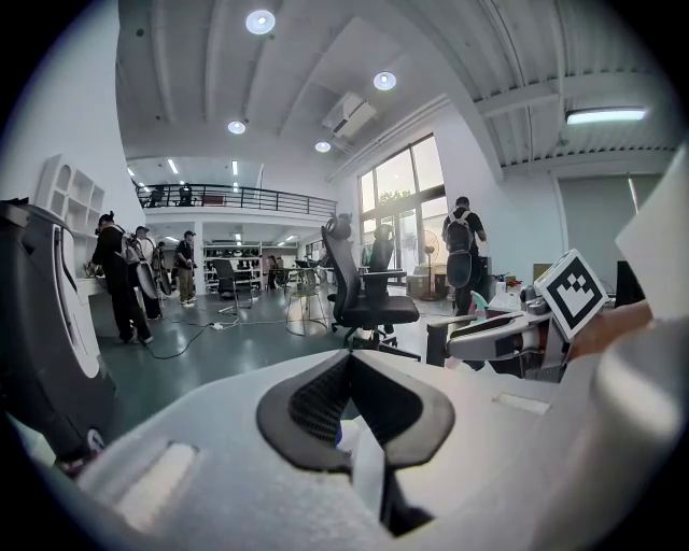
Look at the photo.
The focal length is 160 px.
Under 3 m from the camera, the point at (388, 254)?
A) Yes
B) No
A)
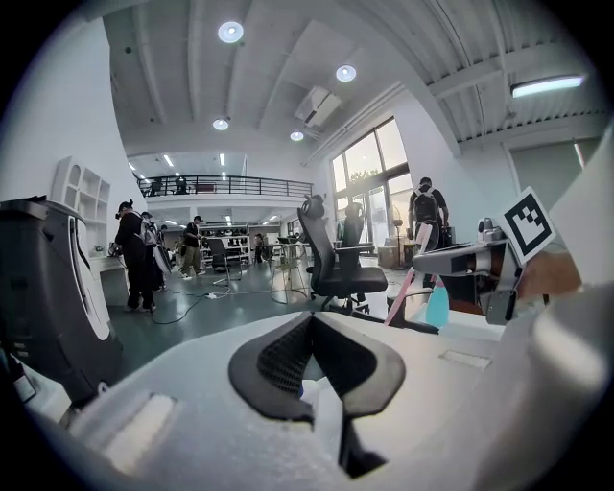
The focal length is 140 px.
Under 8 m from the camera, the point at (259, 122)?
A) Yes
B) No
A)
